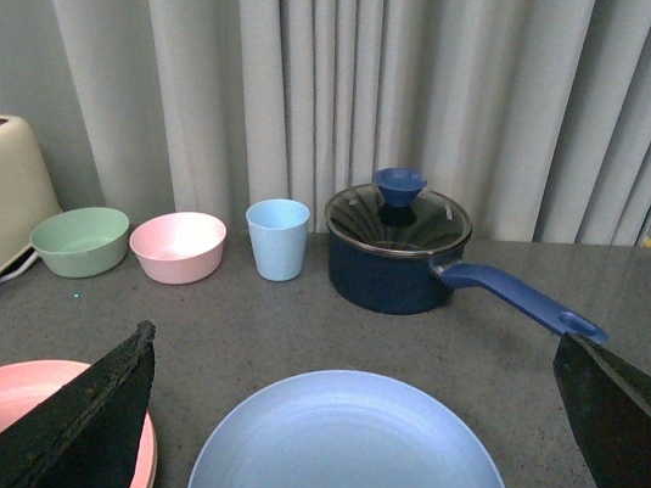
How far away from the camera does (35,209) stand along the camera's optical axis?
618mm

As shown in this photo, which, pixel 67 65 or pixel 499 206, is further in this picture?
pixel 499 206

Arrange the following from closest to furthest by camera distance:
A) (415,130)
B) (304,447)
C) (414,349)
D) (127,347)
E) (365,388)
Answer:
1. (127,347)
2. (304,447)
3. (365,388)
4. (414,349)
5. (415,130)

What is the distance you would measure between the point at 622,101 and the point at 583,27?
107 mm

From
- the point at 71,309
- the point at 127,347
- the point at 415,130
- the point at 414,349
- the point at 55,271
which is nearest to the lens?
the point at 127,347

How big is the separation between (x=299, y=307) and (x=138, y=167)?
1.052 ft

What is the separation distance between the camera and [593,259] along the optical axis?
2.158ft

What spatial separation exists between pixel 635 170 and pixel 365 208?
358 millimetres

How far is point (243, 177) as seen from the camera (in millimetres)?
680

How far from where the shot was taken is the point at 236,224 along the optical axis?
72.4 cm

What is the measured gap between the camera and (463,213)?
1.847 ft

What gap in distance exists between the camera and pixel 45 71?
61.5 cm

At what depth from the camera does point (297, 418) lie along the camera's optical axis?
404 mm

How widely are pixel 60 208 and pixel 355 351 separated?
0.48m

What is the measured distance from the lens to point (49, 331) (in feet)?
1.65

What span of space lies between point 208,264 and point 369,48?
0.32m

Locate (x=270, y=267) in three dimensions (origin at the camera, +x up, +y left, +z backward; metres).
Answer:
(-0.028, 0.066, -0.581)

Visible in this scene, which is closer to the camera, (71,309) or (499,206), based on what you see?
(71,309)

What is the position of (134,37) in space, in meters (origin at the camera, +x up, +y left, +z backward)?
(0.260, 0.240, -0.594)

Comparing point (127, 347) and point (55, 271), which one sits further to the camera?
point (55, 271)

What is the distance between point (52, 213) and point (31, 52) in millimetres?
210

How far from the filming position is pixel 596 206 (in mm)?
672

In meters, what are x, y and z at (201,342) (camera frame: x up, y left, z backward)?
(-0.101, 0.128, -0.496)
